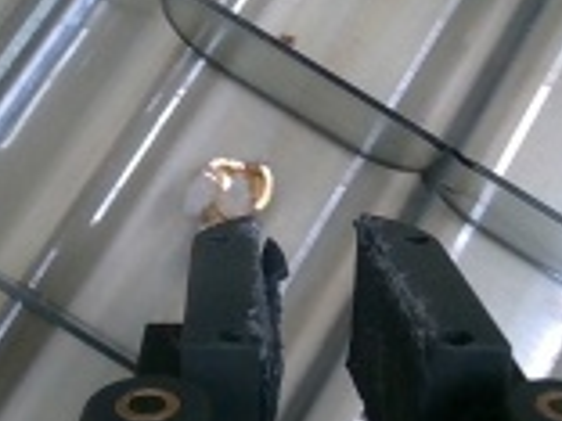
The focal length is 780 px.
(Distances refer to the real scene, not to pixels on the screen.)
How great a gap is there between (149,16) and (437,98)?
62 mm

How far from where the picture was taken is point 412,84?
0.167 m

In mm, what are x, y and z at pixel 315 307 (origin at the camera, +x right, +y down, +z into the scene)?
(6, 19, 154)

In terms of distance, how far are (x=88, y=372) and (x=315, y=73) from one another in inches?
2.75

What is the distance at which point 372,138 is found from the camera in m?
0.152

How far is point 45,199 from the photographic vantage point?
0.151 m

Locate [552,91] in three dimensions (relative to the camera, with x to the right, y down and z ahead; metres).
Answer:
(0.058, -0.025, 0.172)

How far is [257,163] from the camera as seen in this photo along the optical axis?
156 mm

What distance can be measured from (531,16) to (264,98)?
0.205ft

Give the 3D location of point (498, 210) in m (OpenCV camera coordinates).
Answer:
(0.041, 0.000, 0.150)

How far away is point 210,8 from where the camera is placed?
0.141 meters

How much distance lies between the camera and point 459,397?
0.075 metres

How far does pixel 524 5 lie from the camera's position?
0.573ft

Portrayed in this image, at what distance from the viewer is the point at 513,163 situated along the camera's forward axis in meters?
0.168

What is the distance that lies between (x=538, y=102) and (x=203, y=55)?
72 mm

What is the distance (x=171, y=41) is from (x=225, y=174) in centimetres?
3.0

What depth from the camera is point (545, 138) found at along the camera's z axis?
0.555 ft

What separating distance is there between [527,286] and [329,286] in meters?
0.041
